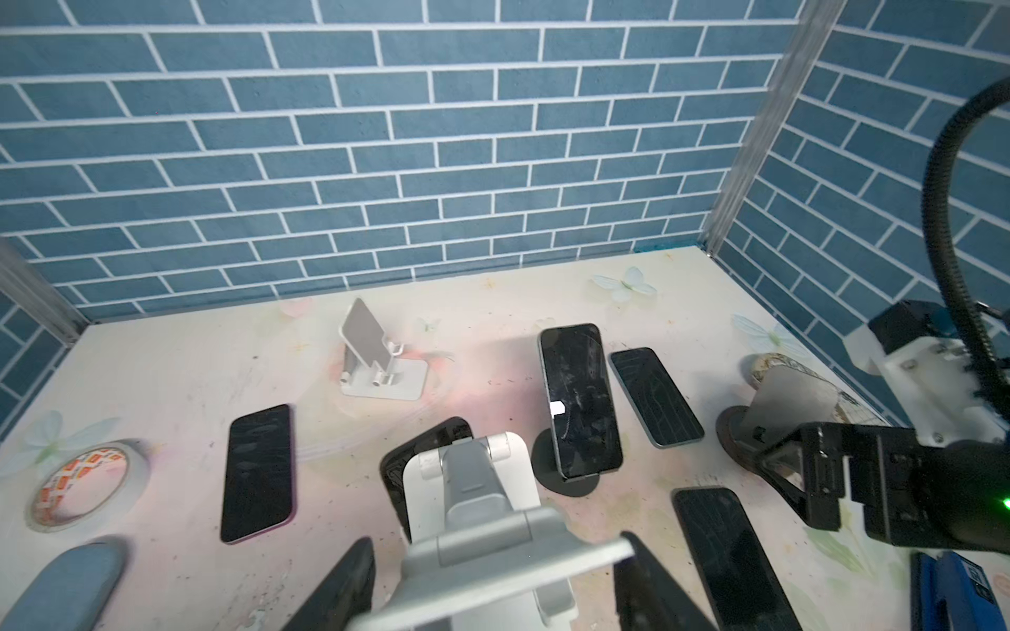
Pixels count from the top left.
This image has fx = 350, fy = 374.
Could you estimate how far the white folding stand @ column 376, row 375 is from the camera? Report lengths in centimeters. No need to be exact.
~46 cm
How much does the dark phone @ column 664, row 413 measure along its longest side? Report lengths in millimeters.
~143 mm
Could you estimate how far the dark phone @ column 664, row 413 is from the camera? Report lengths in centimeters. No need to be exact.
~47 cm
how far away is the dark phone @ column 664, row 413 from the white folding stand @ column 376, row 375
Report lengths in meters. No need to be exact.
~0.38 m
